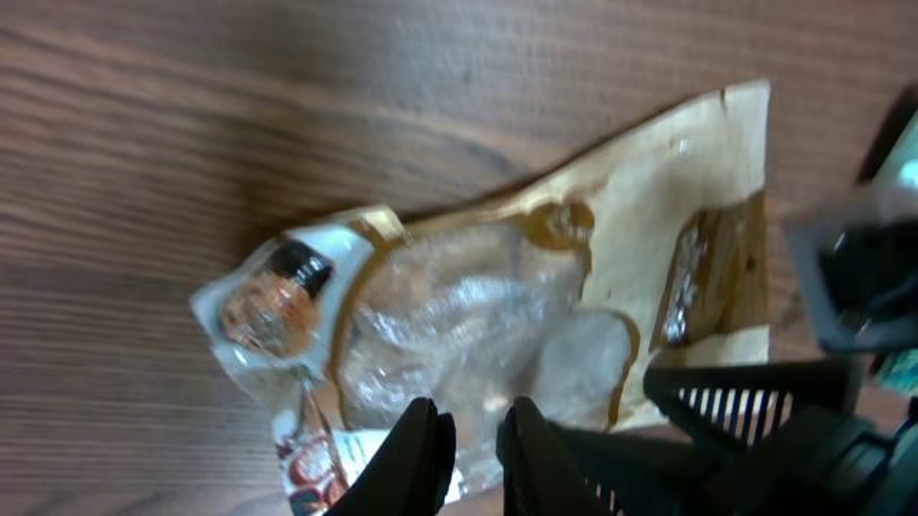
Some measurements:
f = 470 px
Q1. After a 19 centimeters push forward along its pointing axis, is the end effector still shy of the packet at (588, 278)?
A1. No

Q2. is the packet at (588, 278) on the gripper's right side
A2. Yes

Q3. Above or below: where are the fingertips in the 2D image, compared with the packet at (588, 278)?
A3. Below

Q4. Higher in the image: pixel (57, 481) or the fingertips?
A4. The fingertips

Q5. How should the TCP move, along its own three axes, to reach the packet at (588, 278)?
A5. 5.4 centimeters to the right, 2.1 centimeters down and 10.2 centimeters forward

